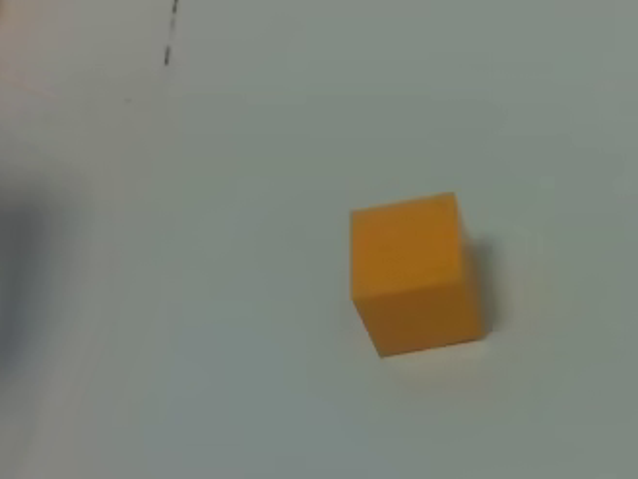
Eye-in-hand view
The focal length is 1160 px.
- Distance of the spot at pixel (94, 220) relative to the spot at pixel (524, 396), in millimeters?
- 220 millimeters.
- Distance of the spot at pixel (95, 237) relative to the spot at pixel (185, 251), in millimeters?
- 46 millimeters.
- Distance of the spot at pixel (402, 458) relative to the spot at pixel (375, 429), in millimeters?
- 17 millimeters.
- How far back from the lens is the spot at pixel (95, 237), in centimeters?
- 52.2 centimeters.
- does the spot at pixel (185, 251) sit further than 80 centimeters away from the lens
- No.
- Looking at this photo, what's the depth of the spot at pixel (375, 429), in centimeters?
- 41.9 centimeters.
